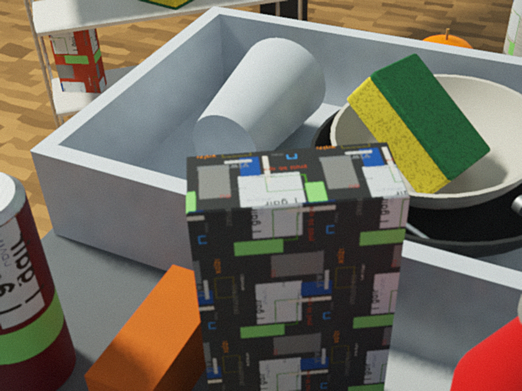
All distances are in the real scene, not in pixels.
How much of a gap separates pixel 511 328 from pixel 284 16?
1.56 meters

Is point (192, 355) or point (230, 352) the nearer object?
point (230, 352)

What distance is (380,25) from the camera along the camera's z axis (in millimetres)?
2172

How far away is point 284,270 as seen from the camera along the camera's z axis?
285 mm

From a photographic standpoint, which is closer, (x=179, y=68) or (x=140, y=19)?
(x=179, y=68)

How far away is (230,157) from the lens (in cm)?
28.9

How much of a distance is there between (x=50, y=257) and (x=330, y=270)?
0.27 metres

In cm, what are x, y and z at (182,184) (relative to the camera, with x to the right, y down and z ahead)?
(-4.9, -0.7, 42.8)

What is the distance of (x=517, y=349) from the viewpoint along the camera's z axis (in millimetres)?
215

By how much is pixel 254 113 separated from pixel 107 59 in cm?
164.4

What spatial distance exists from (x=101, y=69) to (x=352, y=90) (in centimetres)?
99.6

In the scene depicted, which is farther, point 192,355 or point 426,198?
point 426,198

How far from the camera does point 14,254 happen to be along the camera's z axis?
13.04 inches

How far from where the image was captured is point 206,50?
62.7cm

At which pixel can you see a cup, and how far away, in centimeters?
(262, 100), 51.8 centimeters

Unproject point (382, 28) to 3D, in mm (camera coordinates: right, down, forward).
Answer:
(384, -526, 2153)

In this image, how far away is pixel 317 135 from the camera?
511 millimetres

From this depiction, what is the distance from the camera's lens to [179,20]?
2.25 m
